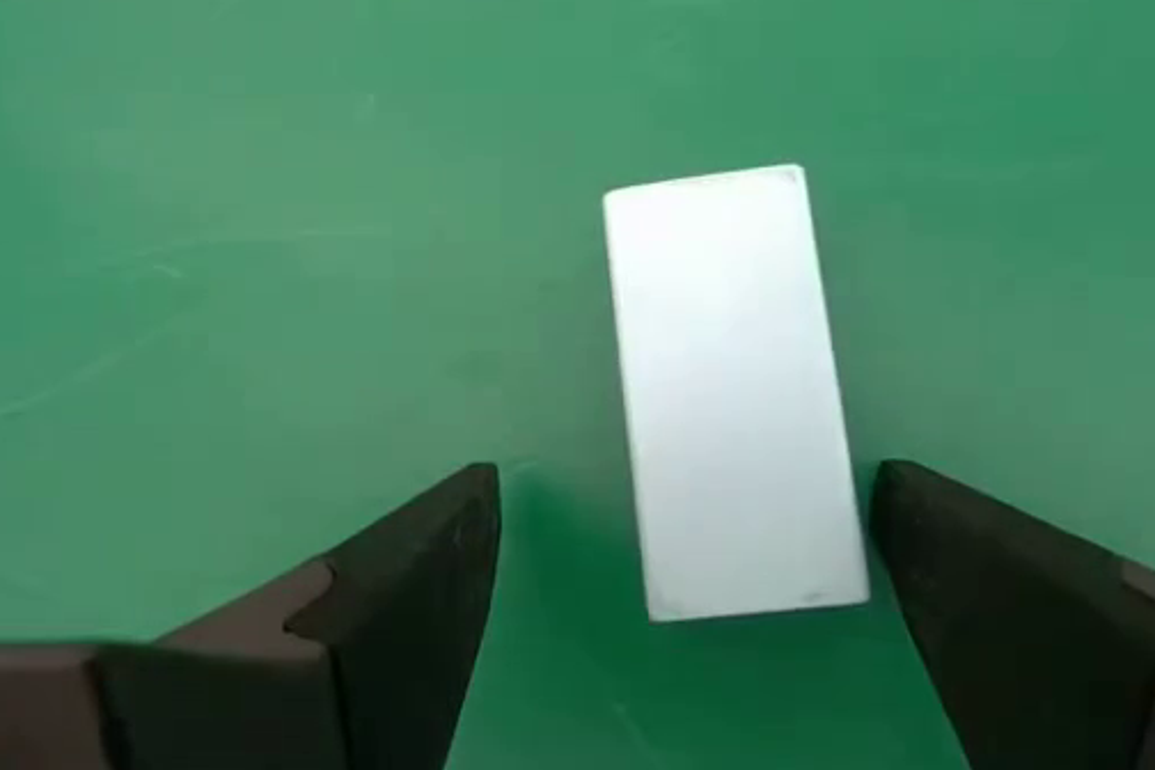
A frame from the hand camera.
the pale block longest visible dimension (mm)	53
the pale block width estimate (mm)	25
distance from camera to the pale block (mm)	90
